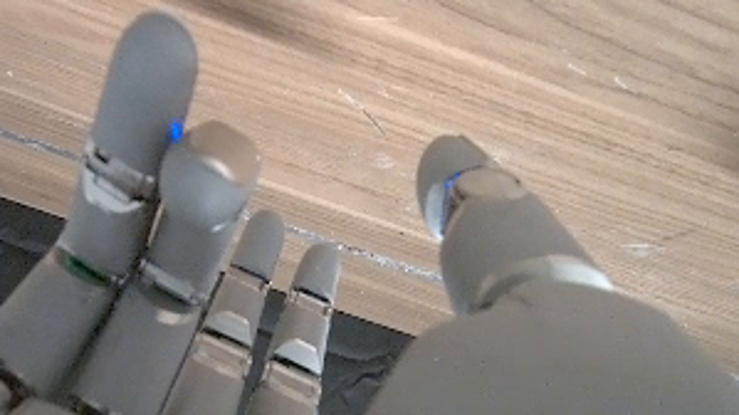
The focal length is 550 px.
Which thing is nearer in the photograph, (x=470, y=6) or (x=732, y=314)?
(x=470, y=6)

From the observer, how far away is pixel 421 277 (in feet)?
1.565

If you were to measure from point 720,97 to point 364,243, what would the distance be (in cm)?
25.2

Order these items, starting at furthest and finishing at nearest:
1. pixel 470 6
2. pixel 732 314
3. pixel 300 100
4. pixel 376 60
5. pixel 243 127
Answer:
pixel 732 314, pixel 243 127, pixel 300 100, pixel 376 60, pixel 470 6

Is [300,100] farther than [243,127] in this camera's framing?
No

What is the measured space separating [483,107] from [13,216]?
0.584 m

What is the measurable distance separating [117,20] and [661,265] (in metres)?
0.304

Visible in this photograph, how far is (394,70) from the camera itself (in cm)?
23.3

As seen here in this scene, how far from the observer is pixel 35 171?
46.2 cm

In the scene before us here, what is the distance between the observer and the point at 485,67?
0.729 ft

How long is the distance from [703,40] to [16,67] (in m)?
0.309

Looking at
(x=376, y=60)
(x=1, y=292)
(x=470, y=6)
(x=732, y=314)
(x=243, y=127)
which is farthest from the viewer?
(x=1, y=292)

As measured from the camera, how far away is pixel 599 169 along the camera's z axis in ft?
0.880

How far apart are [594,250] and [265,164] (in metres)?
0.191

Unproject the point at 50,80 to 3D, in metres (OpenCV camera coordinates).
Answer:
(-0.181, -0.069, 0.296)

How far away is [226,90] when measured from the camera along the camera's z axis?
269mm

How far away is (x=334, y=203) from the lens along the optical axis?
37.2cm

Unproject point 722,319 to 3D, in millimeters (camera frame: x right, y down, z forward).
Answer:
(214, 70, 404)

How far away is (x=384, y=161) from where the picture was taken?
0.992ft

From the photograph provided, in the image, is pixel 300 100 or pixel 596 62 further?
pixel 300 100

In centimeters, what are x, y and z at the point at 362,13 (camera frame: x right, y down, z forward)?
(-0.5, -6.0, 20.7)

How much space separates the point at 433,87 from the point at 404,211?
12.8 centimetres

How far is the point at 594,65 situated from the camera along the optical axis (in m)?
0.212
